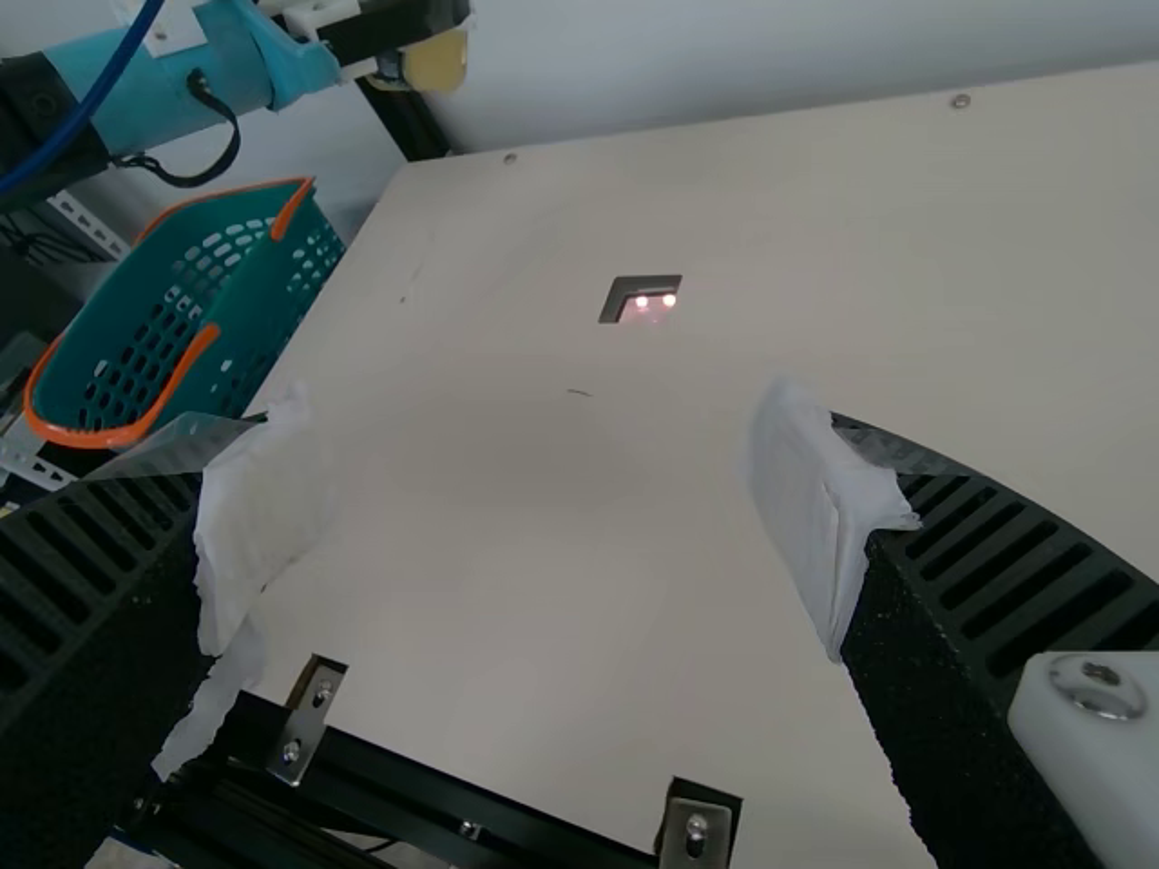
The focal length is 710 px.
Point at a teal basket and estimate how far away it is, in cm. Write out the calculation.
Pixel: (122, 348)
Edges: (91, 448), (309, 180)
Size in the image = √((309 - 91)² + (448 - 180)²) = 345 px
Actual size ≈ 37.2 cm
Depth = focal length × actual size / size in the image = 710 × 37.2 / 345 = 76.6 cm
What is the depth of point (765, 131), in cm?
63.3
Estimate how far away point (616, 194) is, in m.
0.664
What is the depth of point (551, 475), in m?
0.518
